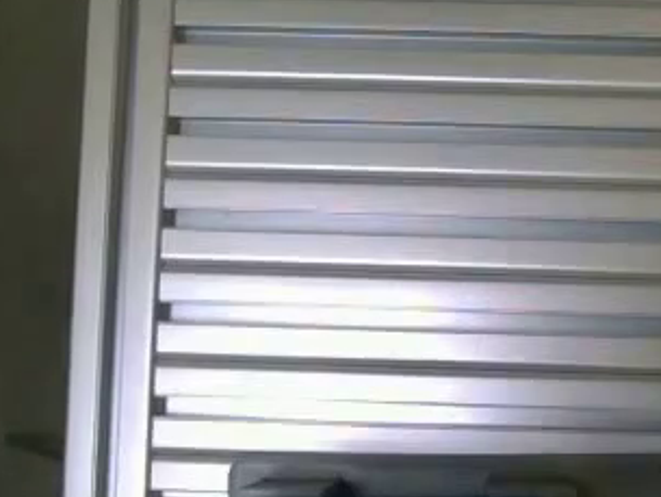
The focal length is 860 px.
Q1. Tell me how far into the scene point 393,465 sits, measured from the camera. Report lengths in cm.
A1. 35.1 cm

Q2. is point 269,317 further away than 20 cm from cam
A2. yes

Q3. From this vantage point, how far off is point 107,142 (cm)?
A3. 39.7 cm

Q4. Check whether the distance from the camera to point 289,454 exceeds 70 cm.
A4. no

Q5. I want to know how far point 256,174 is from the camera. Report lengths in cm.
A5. 38.7 cm

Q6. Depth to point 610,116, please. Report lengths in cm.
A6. 36.2 cm

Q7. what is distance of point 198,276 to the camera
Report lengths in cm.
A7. 38.2 cm

